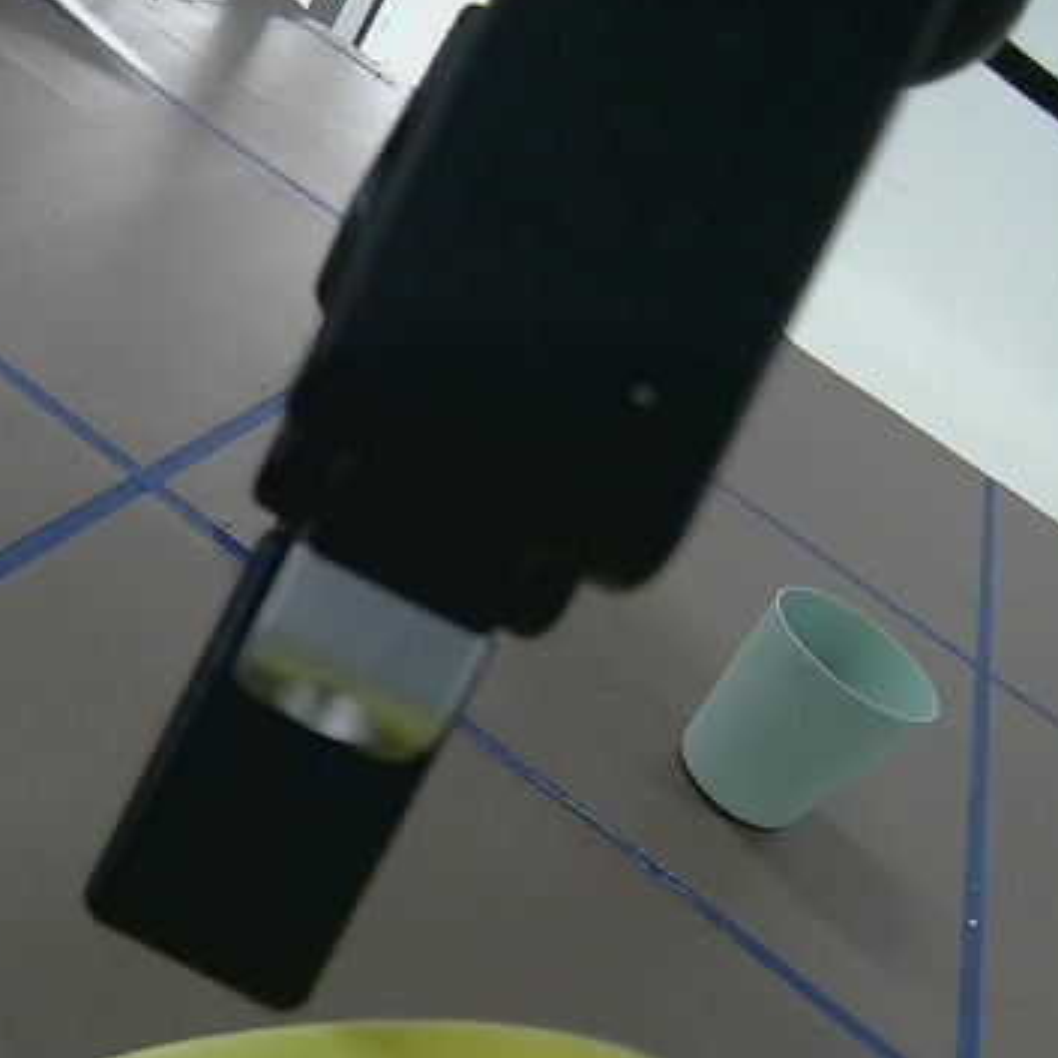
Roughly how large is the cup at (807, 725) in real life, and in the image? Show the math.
Actual size ≈ 9.8 cm
Edges: (743, 820), (877, 625)
Size in pixels = √((877 − 743)² + (820 − 625)²) = 237 px
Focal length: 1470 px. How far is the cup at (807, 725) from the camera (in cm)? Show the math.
Distance = focal length × actual size ÷ size in pixels = 1470 × 9.8 ÷ 237 = 60.8 cm
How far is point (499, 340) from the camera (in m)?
0.111
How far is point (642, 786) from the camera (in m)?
0.595
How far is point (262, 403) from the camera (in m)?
0.703
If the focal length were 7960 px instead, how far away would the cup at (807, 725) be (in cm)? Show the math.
Distance = focal length × actual size ÷ size in pixels = 7960 × 9.8 ÷ 237 = 329.1 cm
